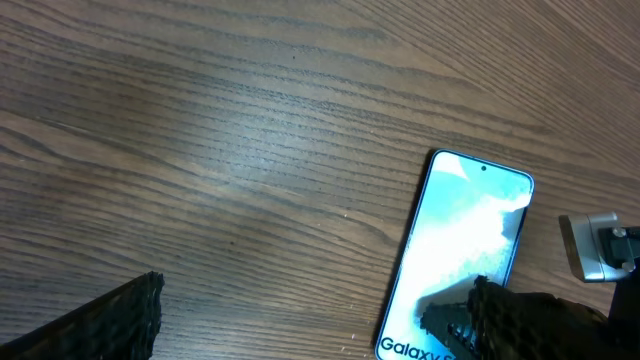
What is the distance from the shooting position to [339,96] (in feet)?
0.676

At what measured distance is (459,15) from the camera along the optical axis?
0.776ft

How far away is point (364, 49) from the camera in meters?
0.210

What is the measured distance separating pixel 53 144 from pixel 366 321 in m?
0.213

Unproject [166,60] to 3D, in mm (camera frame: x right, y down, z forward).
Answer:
(-80, -63, 167)

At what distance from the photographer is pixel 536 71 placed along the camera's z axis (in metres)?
0.273

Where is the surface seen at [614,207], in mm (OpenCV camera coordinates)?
(309, 28, 337)

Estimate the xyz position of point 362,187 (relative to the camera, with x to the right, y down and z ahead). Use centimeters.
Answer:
(2.8, 0.4, 21.8)

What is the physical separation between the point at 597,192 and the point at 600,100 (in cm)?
9.1

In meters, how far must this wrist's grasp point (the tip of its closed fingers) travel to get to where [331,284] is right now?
0.127

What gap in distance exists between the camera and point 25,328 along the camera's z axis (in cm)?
15.6

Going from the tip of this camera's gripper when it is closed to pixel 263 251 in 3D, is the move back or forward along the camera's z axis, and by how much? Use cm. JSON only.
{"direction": "forward", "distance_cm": 10.1}

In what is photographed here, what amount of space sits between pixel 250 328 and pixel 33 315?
0.108m

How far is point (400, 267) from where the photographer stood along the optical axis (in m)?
0.229

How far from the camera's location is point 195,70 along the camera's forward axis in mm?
173

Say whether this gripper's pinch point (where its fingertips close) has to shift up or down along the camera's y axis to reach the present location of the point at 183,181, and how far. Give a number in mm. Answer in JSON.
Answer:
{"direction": "up", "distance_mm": 34}

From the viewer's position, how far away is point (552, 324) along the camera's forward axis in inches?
2.63

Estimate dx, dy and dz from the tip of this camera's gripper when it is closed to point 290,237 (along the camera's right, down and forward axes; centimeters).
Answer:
(-1.8, 0.1, 10.7)

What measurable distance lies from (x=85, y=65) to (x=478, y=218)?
26.7cm

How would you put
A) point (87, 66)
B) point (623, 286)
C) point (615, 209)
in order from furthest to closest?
point (615, 209), point (623, 286), point (87, 66)

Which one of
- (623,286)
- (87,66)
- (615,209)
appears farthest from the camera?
(615,209)

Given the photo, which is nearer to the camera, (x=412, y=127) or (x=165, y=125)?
(x=165, y=125)

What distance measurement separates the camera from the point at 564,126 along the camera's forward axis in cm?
29.4

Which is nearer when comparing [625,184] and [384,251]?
[384,251]

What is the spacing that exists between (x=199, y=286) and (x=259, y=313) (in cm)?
4.1

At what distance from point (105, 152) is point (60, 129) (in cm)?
2.1
